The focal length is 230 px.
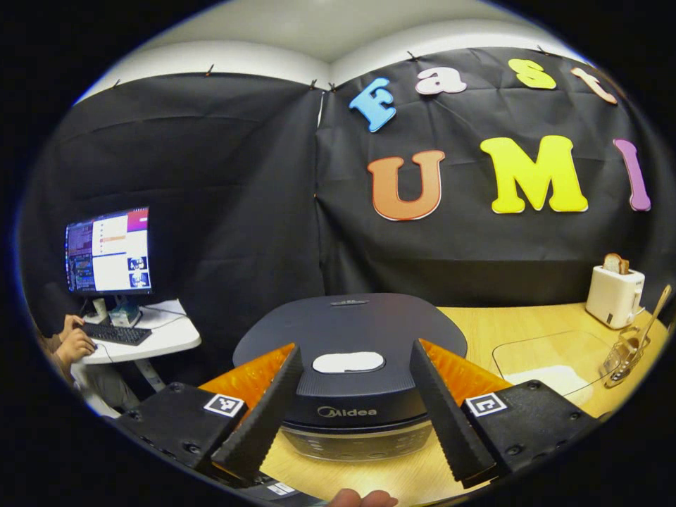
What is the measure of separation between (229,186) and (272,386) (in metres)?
0.919

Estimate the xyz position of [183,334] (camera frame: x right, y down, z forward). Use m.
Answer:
(-0.449, 0.254, 0.488)

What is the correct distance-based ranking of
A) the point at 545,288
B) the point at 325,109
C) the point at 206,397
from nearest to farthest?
the point at 206,397 → the point at 545,288 → the point at 325,109

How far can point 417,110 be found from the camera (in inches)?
26.16

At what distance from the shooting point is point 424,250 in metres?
0.689

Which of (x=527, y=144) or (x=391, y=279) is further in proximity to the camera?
(x=391, y=279)

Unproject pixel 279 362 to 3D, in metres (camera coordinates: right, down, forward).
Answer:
(-0.039, 0.077, 0.122)

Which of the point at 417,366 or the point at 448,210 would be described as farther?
the point at 448,210

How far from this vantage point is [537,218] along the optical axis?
441mm

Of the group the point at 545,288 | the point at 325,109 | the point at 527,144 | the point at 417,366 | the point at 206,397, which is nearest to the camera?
the point at 206,397

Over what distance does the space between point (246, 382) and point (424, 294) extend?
0.723 metres

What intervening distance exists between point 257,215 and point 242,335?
600mm

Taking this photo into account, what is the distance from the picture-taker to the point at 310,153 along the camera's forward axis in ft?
3.232

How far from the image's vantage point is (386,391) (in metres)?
0.110

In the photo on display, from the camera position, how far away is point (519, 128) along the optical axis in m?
0.406

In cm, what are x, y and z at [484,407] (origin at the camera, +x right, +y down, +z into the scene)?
(5.3, 6.7, 5.1)

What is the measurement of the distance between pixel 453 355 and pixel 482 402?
57 millimetres

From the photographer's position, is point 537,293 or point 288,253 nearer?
point 537,293

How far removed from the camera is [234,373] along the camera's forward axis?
9.9 centimetres

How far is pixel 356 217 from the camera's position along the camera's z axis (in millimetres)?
854

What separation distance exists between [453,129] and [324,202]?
62.0 cm

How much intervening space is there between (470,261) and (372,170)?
21.33 inches

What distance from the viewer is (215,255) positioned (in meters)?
0.828
